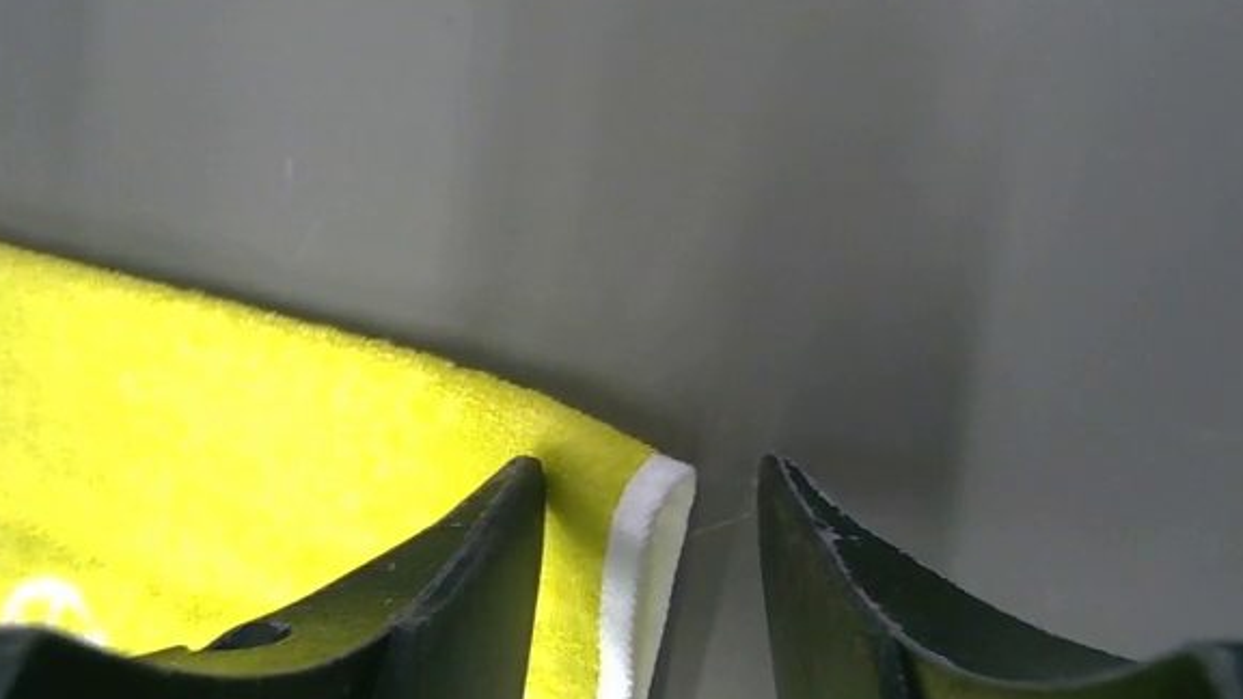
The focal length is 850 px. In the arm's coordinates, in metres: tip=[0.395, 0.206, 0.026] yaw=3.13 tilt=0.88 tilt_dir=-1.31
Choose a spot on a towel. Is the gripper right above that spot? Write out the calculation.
Towel: at (199, 456)
Going straight down, the gripper lands at: (649, 475)
Gap right in the image ≈ -0.111 m
Gap up in the image ≈ -0.004 m
Image right, in the arm's axes = (cos(yaw), sin(yaw)) = (cos(3.13), sin(3.13)) = (-1.000, 0.012)
Image up, in the arm's axes = (-sin(yaw), cos(yaw)) = (-0.012, -1.000)
Move = gap right × image right + gap up × image up = -0.111 × (-1.000, 0.012) + (-0.004) × (-0.012, -1.000) = (0.111, 0.003) m
New position = tip + move = (0.395, 0.206) + (0.111, 0.003) = (0.506, 0.209) m
Length of the move = √(0.111² + 0.003²) = 0.111 m
Lined up (within 0.02 m)? 0.111 ≥ 0.02, so no
